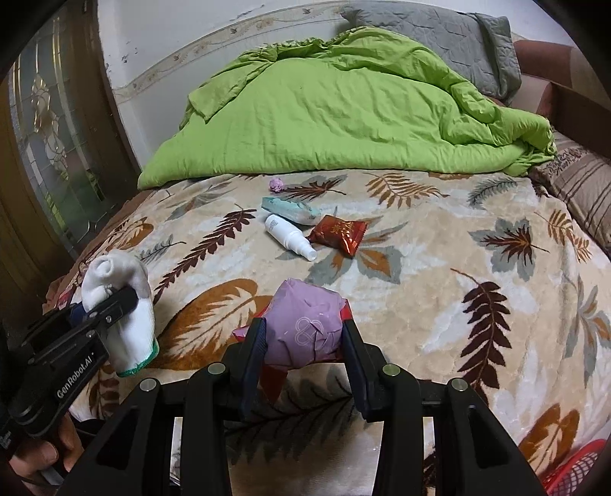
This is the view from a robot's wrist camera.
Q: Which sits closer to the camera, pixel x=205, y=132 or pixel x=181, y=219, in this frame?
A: pixel x=181, y=219
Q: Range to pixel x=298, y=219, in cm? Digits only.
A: 30.5
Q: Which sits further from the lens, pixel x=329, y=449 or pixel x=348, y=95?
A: pixel x=348, y=95
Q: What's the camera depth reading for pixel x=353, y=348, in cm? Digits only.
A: 9.2
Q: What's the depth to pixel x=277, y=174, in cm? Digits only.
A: 52.7
